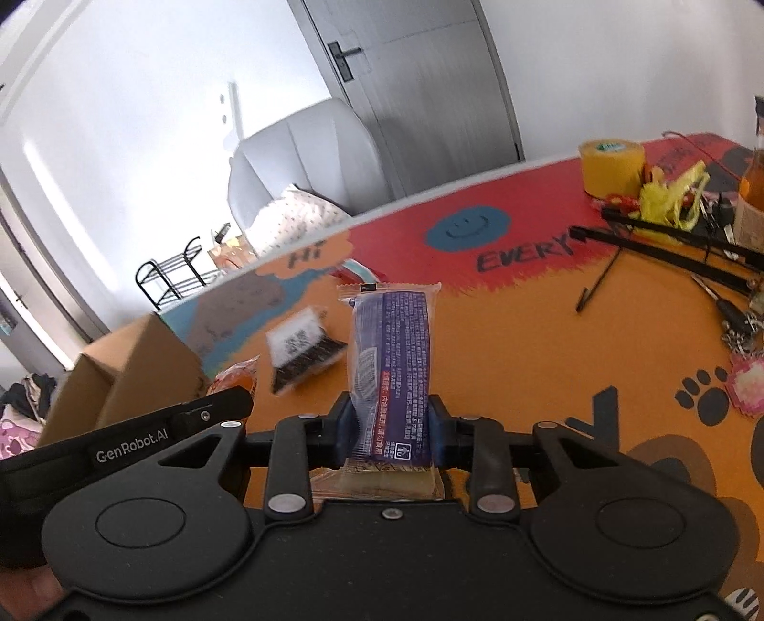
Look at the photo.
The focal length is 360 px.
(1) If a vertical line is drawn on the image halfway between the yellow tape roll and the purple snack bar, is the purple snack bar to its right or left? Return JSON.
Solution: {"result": "left"}
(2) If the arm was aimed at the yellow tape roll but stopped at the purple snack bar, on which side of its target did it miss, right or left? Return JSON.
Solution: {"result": "left"}
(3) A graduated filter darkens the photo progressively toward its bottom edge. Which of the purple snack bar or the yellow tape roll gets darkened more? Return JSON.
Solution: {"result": "the purple snack bar"}
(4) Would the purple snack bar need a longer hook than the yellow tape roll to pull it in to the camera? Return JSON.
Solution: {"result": "no"}
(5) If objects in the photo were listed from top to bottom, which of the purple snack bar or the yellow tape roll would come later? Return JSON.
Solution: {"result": "the purple snack bar"}
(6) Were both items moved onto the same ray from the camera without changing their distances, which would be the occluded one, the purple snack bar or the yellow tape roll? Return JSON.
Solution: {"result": "the yellow tape roll"}
